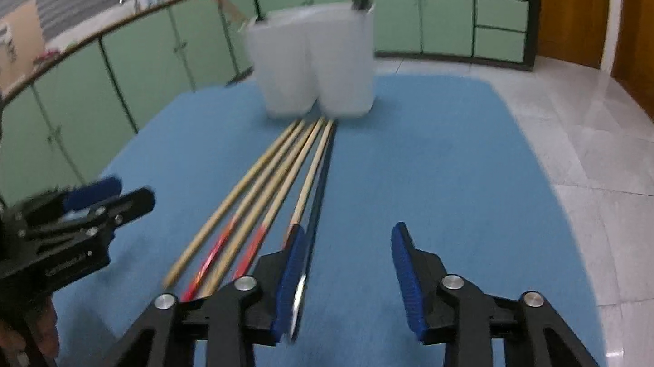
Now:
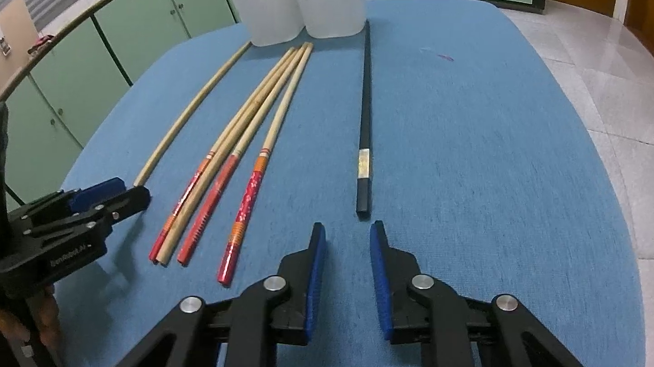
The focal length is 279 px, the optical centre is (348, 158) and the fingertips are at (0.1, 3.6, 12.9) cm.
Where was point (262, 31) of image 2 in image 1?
[278, 102]
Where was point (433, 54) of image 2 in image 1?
[437, 139]
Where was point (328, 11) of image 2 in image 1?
[342, 90]
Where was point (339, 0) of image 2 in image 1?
[353, 81]
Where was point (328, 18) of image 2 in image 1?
[341, 96]
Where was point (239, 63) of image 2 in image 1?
[254, 130]
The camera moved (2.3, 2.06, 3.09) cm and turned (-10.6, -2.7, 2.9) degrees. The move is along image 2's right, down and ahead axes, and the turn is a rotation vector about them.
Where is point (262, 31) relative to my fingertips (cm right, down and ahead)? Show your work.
In image 1: (278, 102)
Lens distortion: too large to triangulate
Depth by eye: about 28.8 cm
Right of the camera: about -9.9 cm
Down from the camera: about -14.7 cm
From the fingertips = (right, down, depth) - fingertips = (-9.9, -14.7, 28.8) - (0.1, 3.6, 12.9) = (-10.0, -18.3, 15.9) cm
Between the fingers? no
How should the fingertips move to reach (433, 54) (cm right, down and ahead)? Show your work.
In image 1: (437, 139)
Lens distortion: too large to triangulate
Depth by eye: about 22.5 cm
Right of the camera: about 7.5 cm
Down from the camera: about -9.2 cm
From the fingertips = (right, down, depth) - fingertips = (7.5, -9.2, 22.5) - (0.1, 3.6, 12.9) = (7.4, -12.8, 9.6) cm
Between the fingers? no
